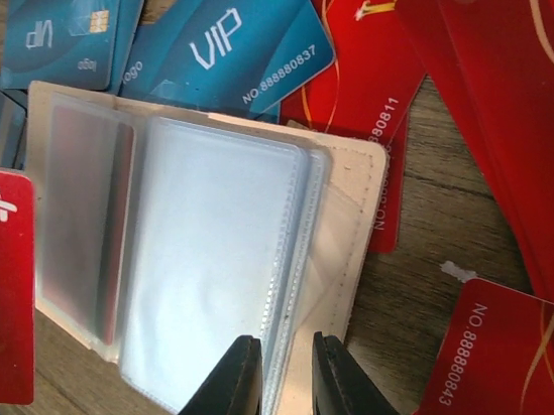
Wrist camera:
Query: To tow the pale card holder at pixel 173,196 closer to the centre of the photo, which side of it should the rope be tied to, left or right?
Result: Right
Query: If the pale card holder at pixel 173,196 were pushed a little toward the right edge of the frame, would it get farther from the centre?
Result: No
